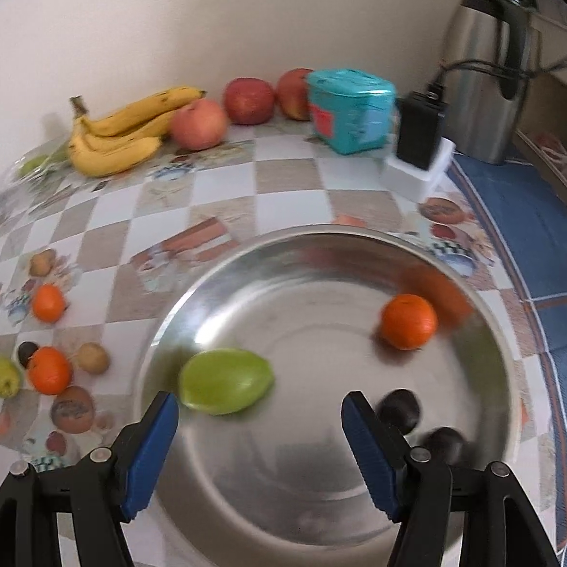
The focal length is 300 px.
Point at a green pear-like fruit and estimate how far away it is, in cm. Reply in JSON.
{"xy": [225, 381], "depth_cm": 15.7}
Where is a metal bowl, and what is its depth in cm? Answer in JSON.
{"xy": [263, 494], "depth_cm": 15.3}
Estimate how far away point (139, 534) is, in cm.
14.7
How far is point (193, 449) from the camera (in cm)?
16.9
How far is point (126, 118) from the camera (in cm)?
32.2
